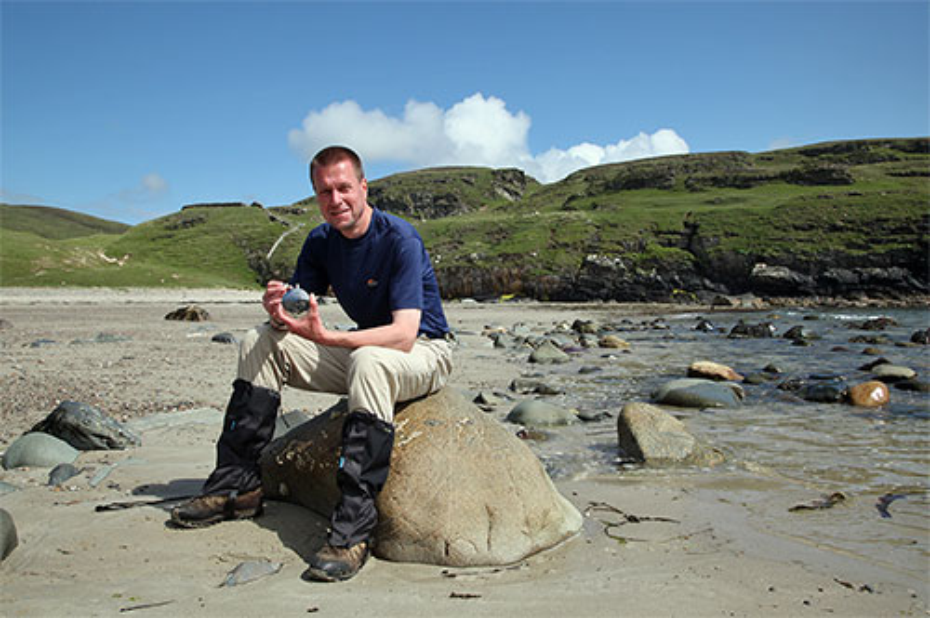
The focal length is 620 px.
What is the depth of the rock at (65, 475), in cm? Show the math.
Endpoints: (47, 484), (76, 466)
Actual size ≈ 28.1 cm
Size in pixels = sqrt((76 - 47)^2 + (484 - 466)^2) = 34 px
Distance from the camera = focal length * actual size / size in pixels = 620 * 28.1 / 34 = 512.4 cm
